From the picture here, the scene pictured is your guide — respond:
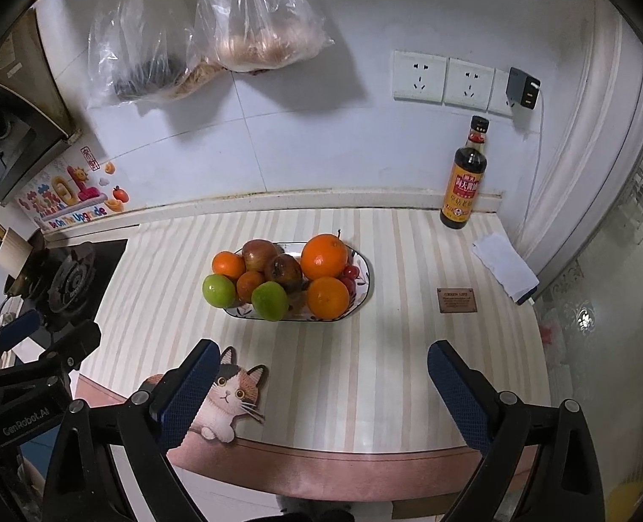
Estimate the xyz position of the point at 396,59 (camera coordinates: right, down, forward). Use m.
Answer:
(0.117, -0.317, 0.308)

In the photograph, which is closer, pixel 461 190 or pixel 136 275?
pixel 461 190

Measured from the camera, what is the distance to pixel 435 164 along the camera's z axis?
47.2cm

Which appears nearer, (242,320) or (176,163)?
(242,320)

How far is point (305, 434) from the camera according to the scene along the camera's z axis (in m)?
0.321

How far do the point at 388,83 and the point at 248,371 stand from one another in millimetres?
525

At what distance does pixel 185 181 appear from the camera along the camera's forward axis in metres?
0.547

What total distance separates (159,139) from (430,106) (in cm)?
54.3

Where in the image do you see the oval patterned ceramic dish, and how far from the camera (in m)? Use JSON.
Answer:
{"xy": [364, 287], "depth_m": 0.431}

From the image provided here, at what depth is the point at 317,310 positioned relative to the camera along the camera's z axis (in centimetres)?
38.3

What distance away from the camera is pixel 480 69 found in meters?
0.284

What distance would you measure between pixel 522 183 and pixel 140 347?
0.911 meters

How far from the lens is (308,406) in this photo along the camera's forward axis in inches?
13.64

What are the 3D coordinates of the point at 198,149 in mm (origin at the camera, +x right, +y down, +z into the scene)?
(-258, -237, 474)

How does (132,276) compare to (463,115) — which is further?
(132,276)

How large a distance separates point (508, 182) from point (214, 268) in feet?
2.121

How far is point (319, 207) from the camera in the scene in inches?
23.00

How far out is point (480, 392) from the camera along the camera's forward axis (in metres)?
0.069
